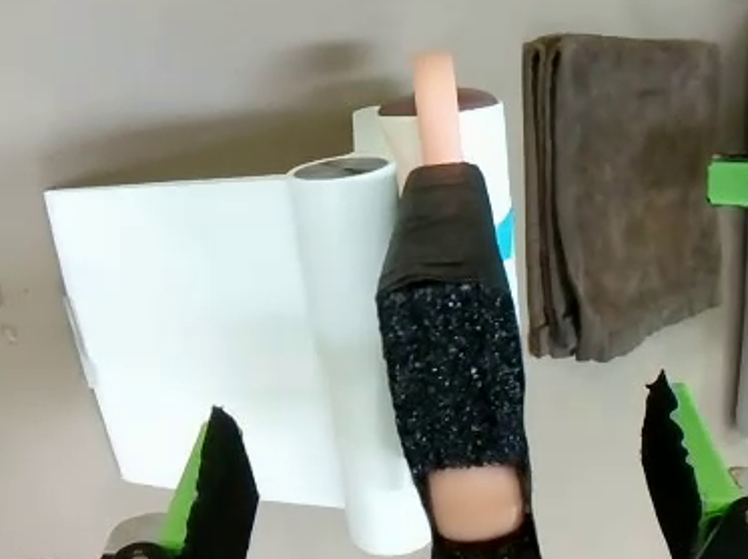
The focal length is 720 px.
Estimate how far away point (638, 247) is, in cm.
37.9
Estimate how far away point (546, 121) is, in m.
0.322
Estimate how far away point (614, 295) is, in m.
0.367
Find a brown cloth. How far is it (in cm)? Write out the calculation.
Position in the image: (620, 111)
Opposite edges: (621, 39), (621, 353)
Size in the image = 353 − 39 = 314 px
Physical size ≈ 16.4 cm
Depth = focal length × physical size ÷ size in the image = 720 × 16.4 ÷ 314 = 37.6 cm
